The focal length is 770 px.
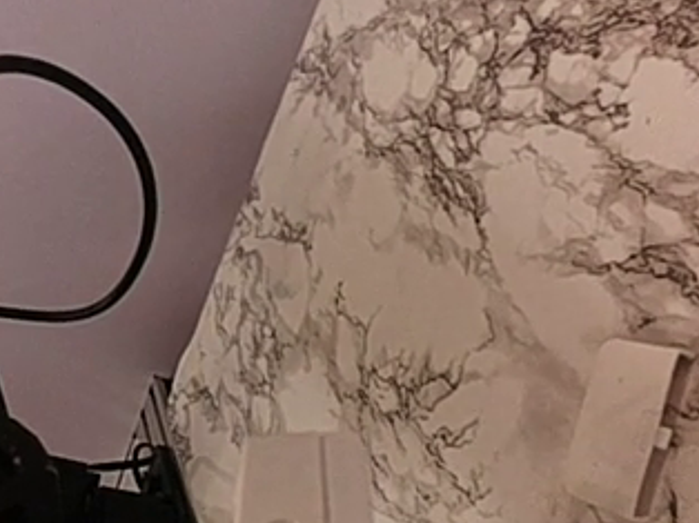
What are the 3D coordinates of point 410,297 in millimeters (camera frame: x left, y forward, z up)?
(-31, 389, -18)

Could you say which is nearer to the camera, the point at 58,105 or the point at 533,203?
the point at 533,203

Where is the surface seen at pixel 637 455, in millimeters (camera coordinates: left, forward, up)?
(-90, 222, -59)

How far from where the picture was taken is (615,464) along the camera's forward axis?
0.23 m

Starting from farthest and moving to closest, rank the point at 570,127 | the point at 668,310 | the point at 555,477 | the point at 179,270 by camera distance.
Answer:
the point at 179,270 > the point at 570,127 > the point at 555,477 > the point at 668,310

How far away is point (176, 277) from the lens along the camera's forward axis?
739 millimetres

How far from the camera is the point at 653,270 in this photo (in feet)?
0.82

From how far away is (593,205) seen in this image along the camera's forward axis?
287mm

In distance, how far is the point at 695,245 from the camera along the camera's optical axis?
0.778 ft

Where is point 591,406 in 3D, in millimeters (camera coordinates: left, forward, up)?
(-82, 247, -48)

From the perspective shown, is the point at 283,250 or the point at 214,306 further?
the point at 214,306

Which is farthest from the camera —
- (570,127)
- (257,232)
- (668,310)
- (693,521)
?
(257,232)

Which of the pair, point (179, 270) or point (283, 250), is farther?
point (179, 270)

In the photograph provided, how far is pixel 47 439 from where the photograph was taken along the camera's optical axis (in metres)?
0.76

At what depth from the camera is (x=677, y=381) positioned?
0.23 meters

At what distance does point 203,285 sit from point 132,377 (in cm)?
12.1

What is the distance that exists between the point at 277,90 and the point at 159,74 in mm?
114

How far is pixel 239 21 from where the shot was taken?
0.69 metres

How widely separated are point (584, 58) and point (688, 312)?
0.13 meters

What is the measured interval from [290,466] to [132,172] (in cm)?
64.3

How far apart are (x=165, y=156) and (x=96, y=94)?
8.8 centimetres

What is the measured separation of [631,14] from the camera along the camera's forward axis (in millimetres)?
292

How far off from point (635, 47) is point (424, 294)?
0.514ft
